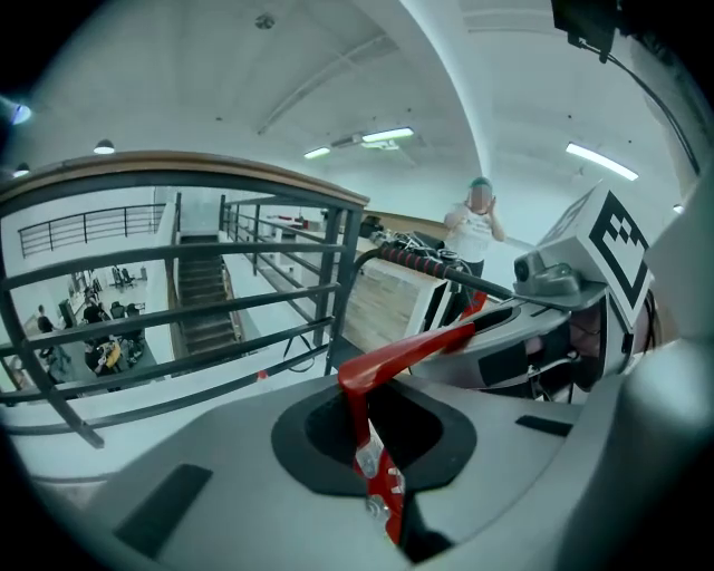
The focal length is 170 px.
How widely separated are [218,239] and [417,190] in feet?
20.176

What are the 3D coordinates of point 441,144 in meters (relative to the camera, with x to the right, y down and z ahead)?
(1.814, -3.268, 3.052)

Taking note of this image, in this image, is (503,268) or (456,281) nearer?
(456,281)

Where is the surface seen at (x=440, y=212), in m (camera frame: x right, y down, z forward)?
(1.964, -1.853, 3.909)

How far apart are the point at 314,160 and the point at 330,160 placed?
799 mm

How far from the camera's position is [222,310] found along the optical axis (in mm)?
431

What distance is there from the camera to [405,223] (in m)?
4.646

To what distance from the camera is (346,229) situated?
0.710 m

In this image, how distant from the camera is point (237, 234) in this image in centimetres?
259.7

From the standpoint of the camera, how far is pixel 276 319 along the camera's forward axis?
150.0cm

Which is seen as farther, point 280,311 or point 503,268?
point 503,268

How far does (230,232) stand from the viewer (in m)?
3.391

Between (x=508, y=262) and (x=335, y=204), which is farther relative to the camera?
(x=508, y=262)

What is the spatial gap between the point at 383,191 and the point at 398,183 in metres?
0.573

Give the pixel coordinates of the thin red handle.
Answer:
[368, 368]

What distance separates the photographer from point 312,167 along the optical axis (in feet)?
18.468

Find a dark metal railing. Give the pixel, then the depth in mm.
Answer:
(341, 277), 780 mm

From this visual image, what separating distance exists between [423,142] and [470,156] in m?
2.280

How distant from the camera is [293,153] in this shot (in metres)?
4.863
